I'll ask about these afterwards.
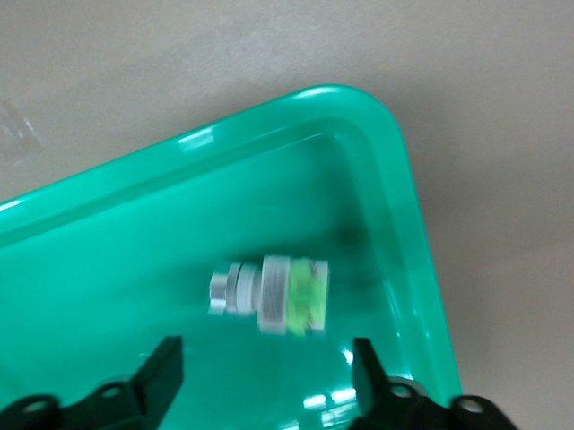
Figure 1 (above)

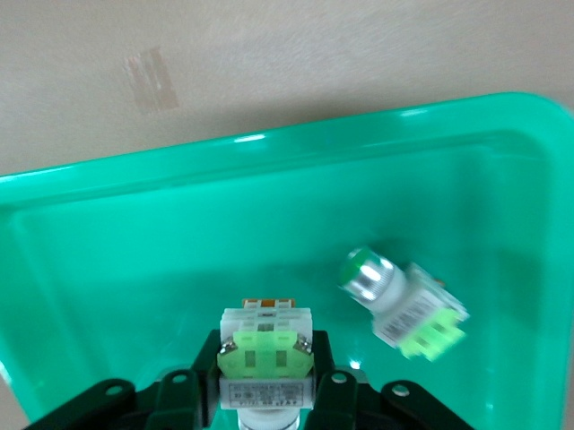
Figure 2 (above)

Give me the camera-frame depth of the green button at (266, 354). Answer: 136 mm
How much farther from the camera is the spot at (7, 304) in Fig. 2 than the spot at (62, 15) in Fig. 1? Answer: 49 mm
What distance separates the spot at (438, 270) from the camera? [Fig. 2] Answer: 193 mm
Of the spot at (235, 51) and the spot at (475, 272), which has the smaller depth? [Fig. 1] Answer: the spot at (235, 51)
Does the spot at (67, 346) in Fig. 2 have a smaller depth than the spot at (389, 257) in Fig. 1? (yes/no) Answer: no
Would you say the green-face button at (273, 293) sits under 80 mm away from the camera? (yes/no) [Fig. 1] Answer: no
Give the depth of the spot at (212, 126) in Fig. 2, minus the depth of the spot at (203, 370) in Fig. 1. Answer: -68 mm
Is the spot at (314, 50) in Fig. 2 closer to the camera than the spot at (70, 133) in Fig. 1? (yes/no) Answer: yes
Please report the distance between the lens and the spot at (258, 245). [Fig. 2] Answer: 200 mm
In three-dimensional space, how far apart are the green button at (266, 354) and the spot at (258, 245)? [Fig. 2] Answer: 75 mm
